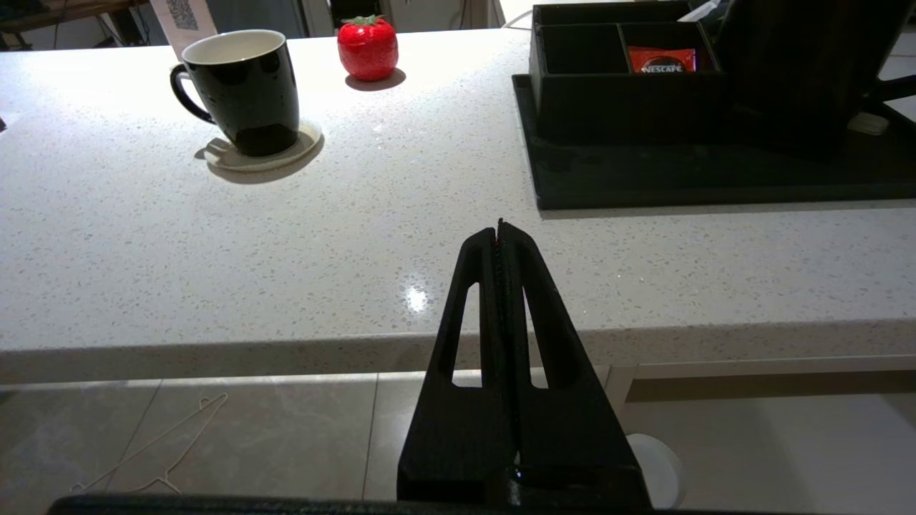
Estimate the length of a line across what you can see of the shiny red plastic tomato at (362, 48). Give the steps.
Physical size ≈ 7.1 cm
Edge pixels: (338, 51), (397, 45)
Size in the image = √((397 - 338)² + (51 - 45)²) = 59 px
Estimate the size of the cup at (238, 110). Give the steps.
Physical size ≈ 11.9 cm
Edge pixels: (223, 34), (247, 154)
Size in the image = √((247 - 223)² + (154 - 34)²) = 122 px
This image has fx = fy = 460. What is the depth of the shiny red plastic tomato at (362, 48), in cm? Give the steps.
Depth = focal length · physical size / size in the image = 460 · 7.1 / 59 = 55.4 cm
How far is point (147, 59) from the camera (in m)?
0.683
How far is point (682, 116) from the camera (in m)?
0.412
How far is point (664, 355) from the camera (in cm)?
28.3
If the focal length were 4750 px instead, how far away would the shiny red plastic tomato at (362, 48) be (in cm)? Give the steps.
Depth = focal length · physical size / size in the image = 4750 · 7.1 / 59 = 571.6 cm
